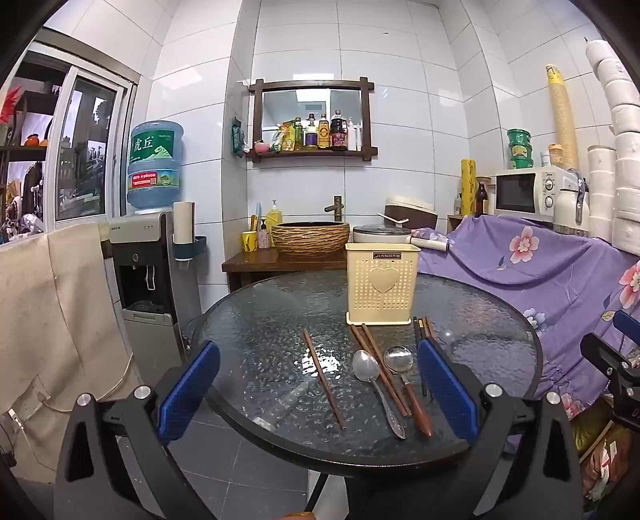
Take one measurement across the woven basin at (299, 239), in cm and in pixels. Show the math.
Actual span ≈ 35.5 cm
Opposite edges: (273, 240), (348, 237)
Apparent span = √((348 - 273)² + (240 - 237)²) = 75 px
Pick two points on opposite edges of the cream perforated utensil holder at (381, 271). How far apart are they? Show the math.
Actual span ≈ 13.2 cm
Opposite edges: (348, 284), (415, 284)
Apparent span = 415 - 348 = 67 px
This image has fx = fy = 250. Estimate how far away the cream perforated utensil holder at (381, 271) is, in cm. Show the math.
Depth = focal length · actual span / apparent span = 250 · 13.2 / 67 = 49.3 cm
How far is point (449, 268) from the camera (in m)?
0.950
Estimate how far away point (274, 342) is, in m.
0.428
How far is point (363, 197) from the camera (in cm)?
143.6
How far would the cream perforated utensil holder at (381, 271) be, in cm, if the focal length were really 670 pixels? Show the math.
Depth = focal length · actual span / apparent span = 670 · 13.2 / 67 = 132.0 cm
